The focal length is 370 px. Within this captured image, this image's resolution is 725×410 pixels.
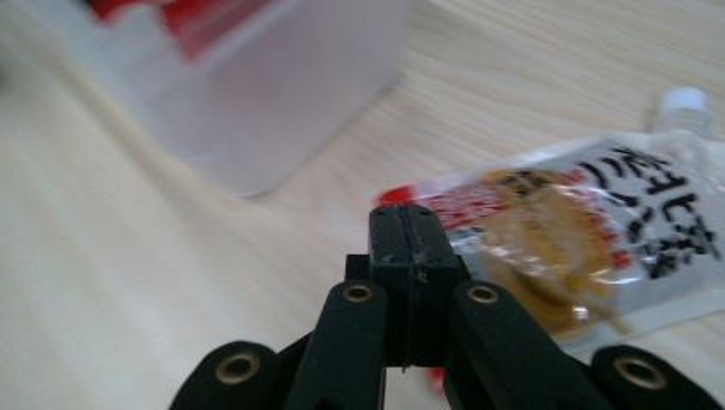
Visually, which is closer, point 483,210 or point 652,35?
point 483,210

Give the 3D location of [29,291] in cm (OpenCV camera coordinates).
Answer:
(-17.3, 4.5, 19.3)

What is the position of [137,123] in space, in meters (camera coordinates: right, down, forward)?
(-0.143, -0.052, 0.236)

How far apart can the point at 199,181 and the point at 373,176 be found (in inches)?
3.88

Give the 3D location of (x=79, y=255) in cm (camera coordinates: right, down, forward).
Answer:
(-15.2, 2.7, 19.8)

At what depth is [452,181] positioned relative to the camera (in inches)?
6.94

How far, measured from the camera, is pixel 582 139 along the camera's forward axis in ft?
0.616

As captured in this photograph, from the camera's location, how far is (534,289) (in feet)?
0.469

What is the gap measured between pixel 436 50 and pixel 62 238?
243mm

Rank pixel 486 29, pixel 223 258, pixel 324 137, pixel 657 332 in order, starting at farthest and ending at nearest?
pixel 486 29, pixel 324 137, pixel 223 258, pixel 657 332

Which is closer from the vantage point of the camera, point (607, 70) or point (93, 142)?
point (607, 70)

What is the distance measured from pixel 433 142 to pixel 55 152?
0.236 m

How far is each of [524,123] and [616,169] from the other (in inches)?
2.14

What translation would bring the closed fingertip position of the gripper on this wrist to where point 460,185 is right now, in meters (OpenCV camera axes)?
(0.037, -0.016, 0.061)

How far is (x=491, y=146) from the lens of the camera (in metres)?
0.195

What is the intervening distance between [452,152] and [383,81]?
2.34 inches

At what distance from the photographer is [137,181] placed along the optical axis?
0.215 m

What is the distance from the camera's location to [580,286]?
0.460 feet

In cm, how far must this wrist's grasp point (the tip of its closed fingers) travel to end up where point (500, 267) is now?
6.1

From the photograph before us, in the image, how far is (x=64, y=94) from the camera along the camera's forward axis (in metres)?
0.258

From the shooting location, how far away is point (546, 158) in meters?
0.181

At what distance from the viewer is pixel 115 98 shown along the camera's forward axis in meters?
0.249

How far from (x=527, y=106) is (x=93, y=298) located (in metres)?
0.248

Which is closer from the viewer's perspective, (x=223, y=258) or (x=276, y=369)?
(x=276, y=369)

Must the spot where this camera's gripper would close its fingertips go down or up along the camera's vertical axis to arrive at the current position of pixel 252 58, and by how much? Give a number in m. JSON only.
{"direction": "up", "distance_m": 0.063}

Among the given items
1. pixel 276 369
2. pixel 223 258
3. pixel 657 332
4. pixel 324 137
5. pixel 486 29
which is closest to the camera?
pixel 276 369

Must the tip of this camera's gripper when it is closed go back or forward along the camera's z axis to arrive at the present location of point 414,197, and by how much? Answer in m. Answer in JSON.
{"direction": "forward", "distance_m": 0.063}
